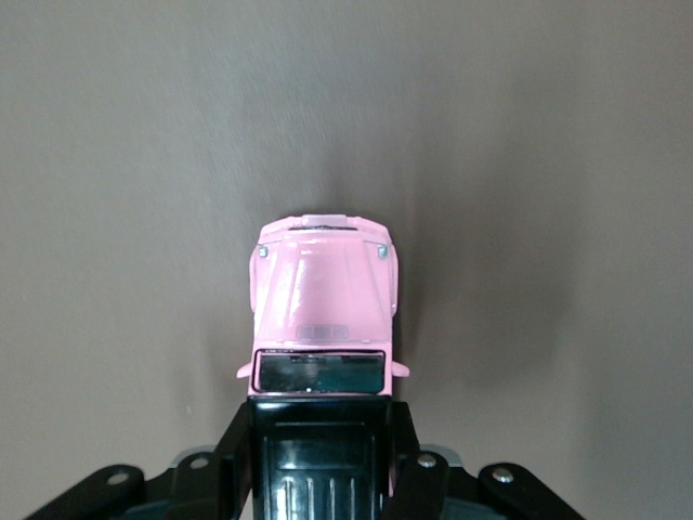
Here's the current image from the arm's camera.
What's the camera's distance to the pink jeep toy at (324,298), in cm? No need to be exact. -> Approximately 13 centimetres
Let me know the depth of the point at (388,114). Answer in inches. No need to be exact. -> Approximately 6 inches
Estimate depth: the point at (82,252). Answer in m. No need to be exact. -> Approximately 0.16 metres
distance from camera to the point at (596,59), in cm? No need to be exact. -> Approximately 15 centimetres
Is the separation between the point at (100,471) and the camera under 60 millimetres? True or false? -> False
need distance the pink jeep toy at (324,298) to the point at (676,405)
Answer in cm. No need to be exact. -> Approximately 16 centimetres
